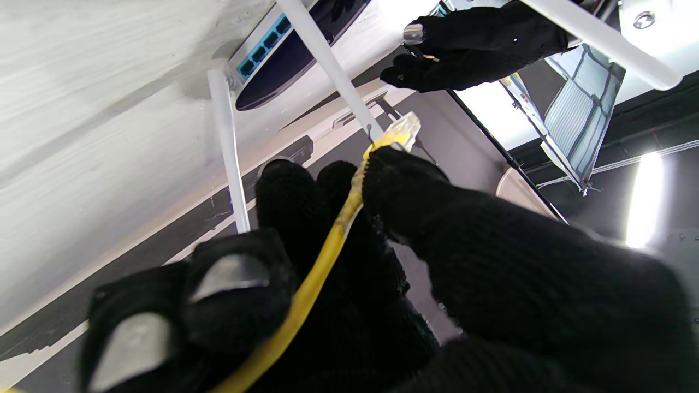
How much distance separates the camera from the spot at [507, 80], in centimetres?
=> I'd say 149.4 centimetres.
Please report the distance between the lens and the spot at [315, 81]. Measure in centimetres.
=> Around 51.4 centimetres.
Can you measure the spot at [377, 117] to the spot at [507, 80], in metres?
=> Close to 1.045 metres.
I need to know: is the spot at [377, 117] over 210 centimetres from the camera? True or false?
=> False
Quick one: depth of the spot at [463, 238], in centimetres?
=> Maybe 5.8 centimetres.
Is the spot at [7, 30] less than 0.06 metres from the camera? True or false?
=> False
